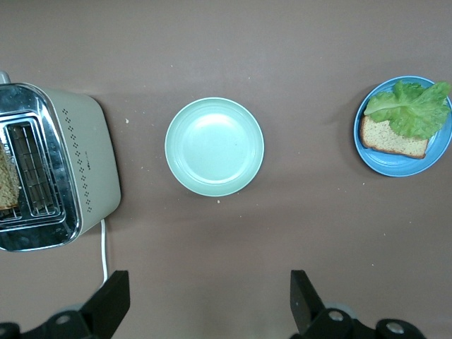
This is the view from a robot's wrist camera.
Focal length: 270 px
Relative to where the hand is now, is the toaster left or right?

left

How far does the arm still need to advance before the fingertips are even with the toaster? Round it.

about 23cm

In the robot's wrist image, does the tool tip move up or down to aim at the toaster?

up

